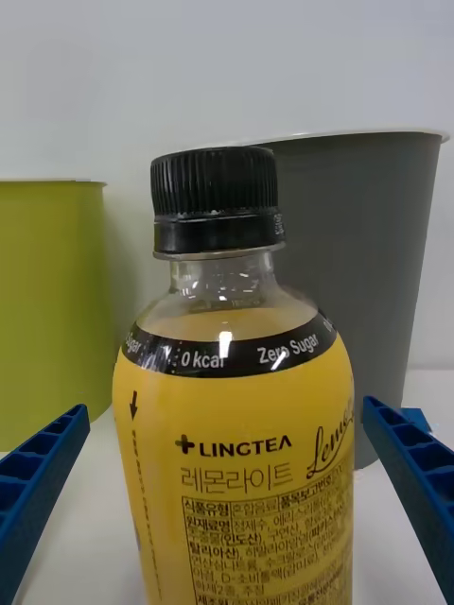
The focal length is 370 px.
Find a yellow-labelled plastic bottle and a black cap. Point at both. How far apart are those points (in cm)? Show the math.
Yellow-labelled plastic bottle: at (235, 421), depth ≈ 6.9 cm
Black cap: at (218, 198), depth ≈ 7.5 cm
Difference in the image plane ≈ 4.3 cm
Depth difference = 7.5 - 6.9 = 0.6 cm
Total distance = √(difference in the image plane² + depth difference²) = √(4.3² + 0.6²) = 4.3 cm
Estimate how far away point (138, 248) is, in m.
0.44
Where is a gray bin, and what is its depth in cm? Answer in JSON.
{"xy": [357, 228], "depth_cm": 21.0}
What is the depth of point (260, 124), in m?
0.37
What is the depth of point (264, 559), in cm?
7.8
